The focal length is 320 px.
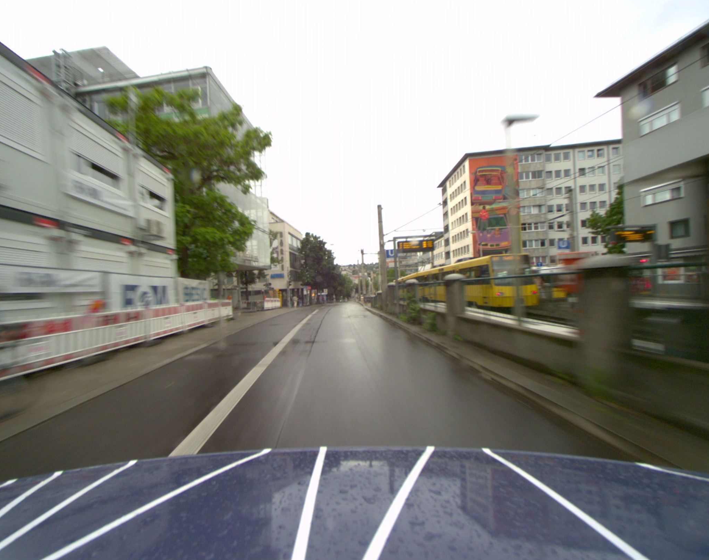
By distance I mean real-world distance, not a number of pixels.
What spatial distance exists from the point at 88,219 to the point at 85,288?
162 cm

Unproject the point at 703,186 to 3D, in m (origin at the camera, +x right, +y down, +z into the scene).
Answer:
(3.12, -0.84, 3.23)

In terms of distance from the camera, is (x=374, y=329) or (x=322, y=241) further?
(x=322, y=241)

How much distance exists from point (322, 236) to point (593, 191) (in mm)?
44006

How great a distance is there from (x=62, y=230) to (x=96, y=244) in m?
1.00

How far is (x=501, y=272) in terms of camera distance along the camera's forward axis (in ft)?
78.1

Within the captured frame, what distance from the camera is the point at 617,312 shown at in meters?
3.67

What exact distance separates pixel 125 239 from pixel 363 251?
3996 cm

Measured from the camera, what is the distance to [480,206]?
54809 mm

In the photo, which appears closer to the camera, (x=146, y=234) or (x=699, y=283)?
(x=699, y=283)

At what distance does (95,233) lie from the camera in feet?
22.6

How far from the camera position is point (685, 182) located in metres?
3.31

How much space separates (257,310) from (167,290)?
15.8 meters

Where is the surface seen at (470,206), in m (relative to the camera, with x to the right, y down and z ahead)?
(18.99, -12.21, 55.87)

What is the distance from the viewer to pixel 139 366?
6495mm

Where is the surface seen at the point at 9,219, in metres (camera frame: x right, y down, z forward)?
(-5.90, -1.04, 4.87)

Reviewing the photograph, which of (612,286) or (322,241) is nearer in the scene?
(612,286)

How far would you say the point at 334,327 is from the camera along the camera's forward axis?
1302 centimetres

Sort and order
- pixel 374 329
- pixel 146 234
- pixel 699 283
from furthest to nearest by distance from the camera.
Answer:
pixel 374 329, pixel 146 234, pixel 699 283

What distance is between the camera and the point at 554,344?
22.6 feet

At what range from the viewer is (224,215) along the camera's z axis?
13.6 metres

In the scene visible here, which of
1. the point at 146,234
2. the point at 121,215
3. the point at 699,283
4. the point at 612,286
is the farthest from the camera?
the point at 146,234

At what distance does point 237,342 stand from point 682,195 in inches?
383
